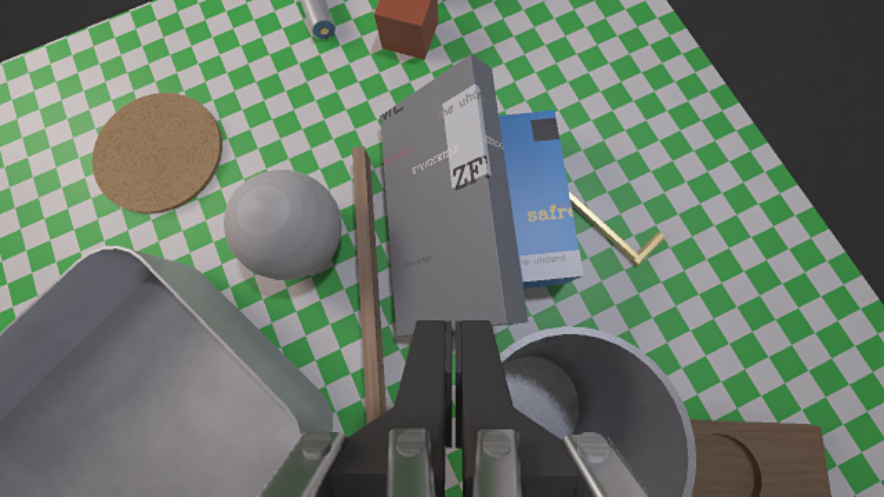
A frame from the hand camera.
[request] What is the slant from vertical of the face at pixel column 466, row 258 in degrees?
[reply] 48 degrees
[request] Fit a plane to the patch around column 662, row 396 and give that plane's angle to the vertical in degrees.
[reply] 9 degrees
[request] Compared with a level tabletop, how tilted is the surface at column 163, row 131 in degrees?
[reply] 0 degrees
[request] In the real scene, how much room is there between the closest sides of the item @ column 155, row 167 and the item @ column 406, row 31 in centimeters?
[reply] 13.5cm
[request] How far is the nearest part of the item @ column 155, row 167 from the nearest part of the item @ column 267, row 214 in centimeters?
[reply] 5.4cm
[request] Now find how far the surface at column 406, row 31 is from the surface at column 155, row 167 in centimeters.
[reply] 20.3cm
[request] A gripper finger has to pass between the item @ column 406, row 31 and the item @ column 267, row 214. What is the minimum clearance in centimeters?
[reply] 12.3cm
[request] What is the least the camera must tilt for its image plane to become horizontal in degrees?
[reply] 12 degrees
